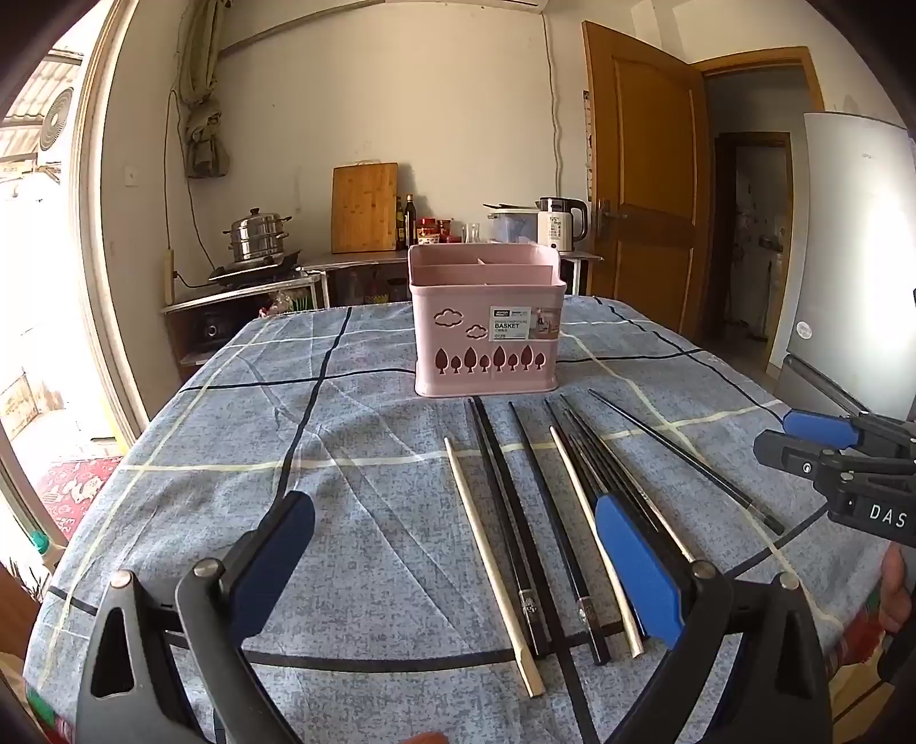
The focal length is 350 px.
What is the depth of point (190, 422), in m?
0.296
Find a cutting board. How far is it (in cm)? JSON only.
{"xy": [364, 192], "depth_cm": 139.3}
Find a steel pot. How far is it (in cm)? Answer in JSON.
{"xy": [256, 236], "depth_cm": 115.3}
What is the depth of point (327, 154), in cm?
131.0
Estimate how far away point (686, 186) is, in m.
1.249
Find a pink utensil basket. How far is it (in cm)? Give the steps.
Pixel: (488, 303)
Edge pixels: (414, 321), (560, 314)
Span in pixels = √((560 - 414)² + (321 - 314)²) = 146 px
Real span ≈ 13.7 cm
Distance = focal length · real span / span in pixels = 350 · 13.7 / 146 = 32.8 cm
